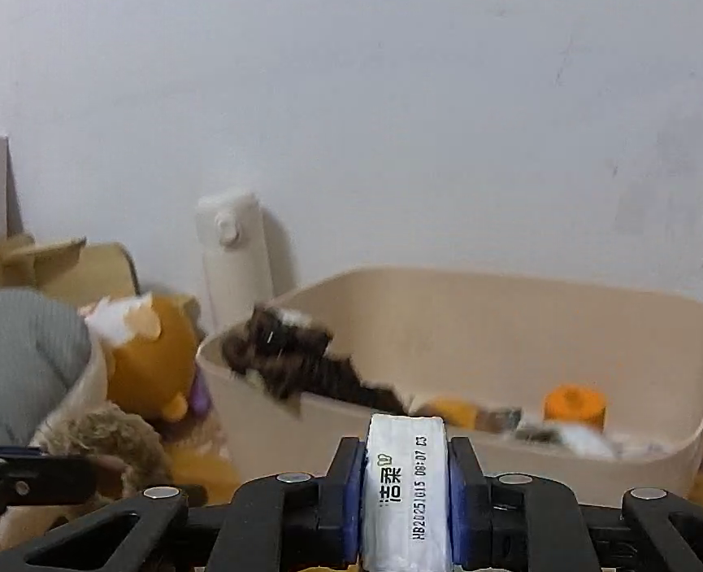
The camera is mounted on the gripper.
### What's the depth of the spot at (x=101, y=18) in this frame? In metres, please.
roughly 0.601 metres

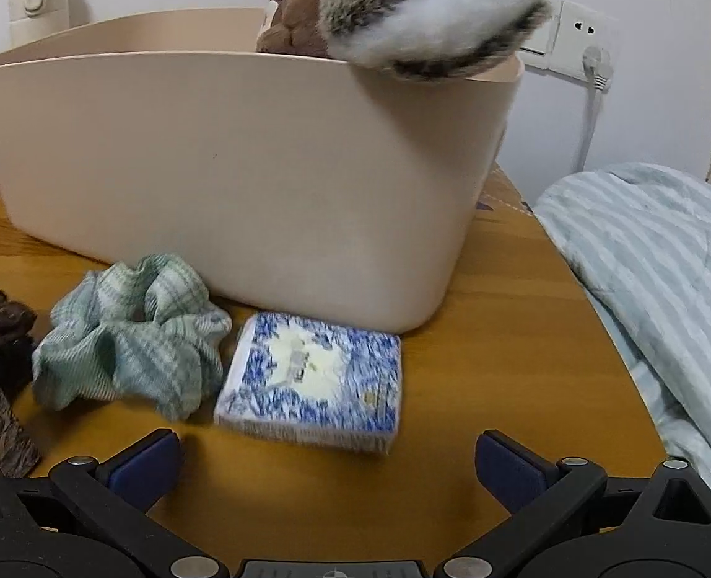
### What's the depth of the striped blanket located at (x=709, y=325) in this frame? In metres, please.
roughly 0.255 metres

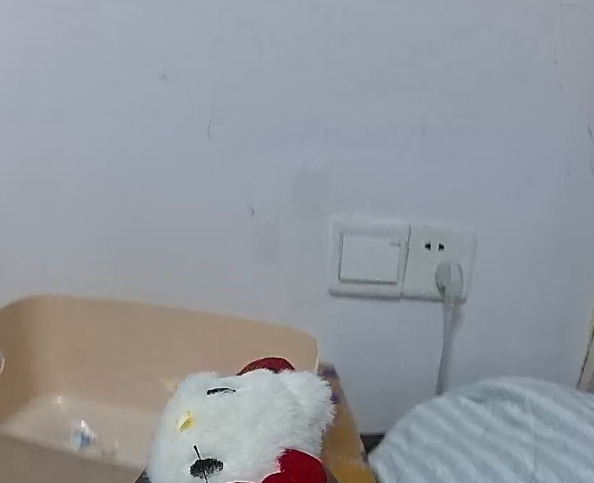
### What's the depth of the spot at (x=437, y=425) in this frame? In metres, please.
roughly 0.489 metres

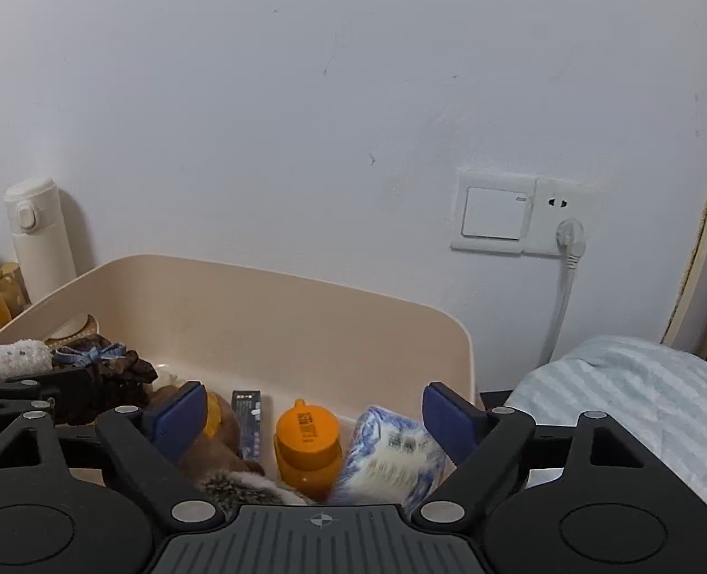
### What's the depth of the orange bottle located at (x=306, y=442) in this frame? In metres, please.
roughly 0.224 metres

